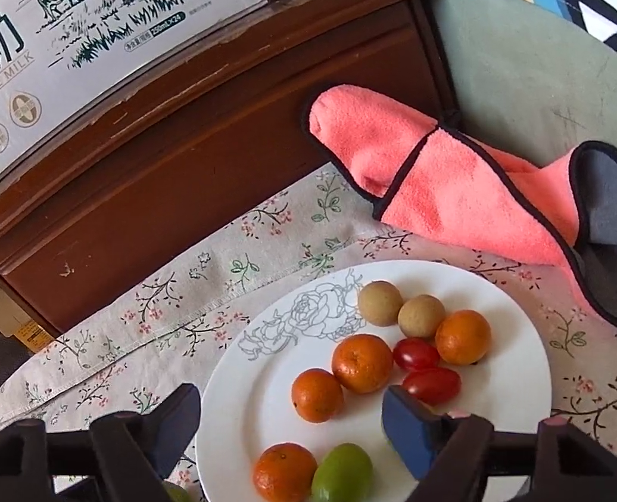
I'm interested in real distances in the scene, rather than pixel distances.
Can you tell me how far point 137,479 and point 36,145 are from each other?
36.2 cm

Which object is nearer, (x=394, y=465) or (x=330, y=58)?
(x=394, y=465)

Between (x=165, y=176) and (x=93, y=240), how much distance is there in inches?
3.36

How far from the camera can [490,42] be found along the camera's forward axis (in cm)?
28.8

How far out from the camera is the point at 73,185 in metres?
0.32

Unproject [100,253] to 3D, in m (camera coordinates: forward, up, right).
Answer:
(0.357, 0.001, -0.180)

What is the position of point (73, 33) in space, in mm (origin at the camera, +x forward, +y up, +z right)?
(297, 184, -189)

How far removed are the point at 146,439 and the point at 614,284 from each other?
0.836 ft

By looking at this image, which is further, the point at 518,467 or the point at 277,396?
the point at 277,396

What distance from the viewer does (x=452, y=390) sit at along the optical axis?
0.682 ft

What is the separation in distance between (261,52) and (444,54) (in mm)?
174

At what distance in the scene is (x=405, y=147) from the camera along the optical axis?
32.5 cm

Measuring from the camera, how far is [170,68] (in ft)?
0.95

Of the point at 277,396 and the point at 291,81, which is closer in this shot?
the point at 277,396

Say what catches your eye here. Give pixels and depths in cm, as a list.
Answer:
- white plate (504, 306): 23.7 cm
- green fruit (342, 477): 18.1 cm

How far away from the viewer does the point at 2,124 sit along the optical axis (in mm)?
311

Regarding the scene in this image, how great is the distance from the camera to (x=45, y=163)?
0.29 metres

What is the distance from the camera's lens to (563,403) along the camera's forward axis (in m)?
0.19
